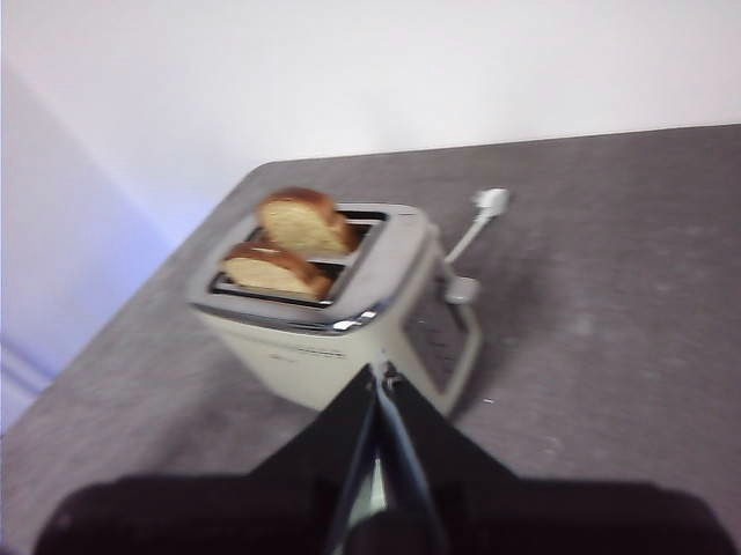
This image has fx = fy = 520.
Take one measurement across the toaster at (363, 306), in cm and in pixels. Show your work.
Actual span ≈ 28.1 cm
Endpoints: (189, 302), (472, 310)
Apparent span = √((472 − 189)² + (310 − 302)²) = 283 px
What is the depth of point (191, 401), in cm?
68.4
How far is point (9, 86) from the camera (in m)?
1.25
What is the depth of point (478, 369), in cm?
54.5
